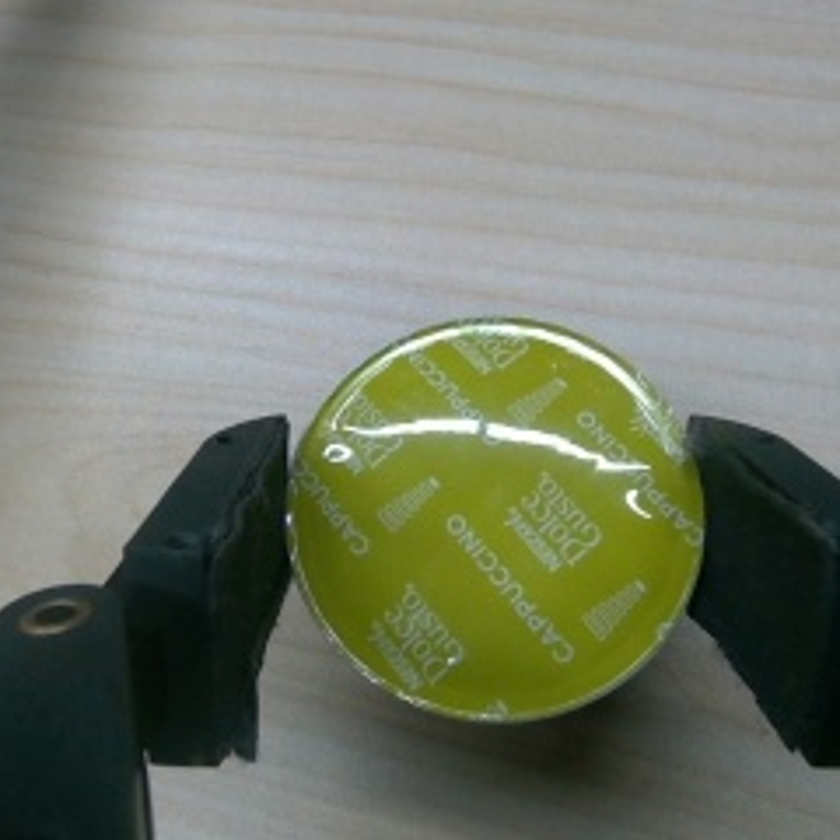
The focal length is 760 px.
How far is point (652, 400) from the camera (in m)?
0.086
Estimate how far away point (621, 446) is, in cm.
8.4
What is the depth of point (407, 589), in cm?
8.2
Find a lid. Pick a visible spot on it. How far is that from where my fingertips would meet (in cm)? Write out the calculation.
Where the fingertips would meet: at (478, 463), depth ≈ 11.2 cm
Lid: at (495, 512), depth ≈ 8.3 cm
Ahead = object depth − fingertip depth = 8.3 − 11.2 = -2.9 cm
Right of the fingertips ≈ -0.1 cm
Down from the fingertips ≈ 0.4 cm
Straight-line distance = √(ahead² + right² + down²) = √((-2.9)² + (-0.1)² + 0.4²) = 2.9 cm
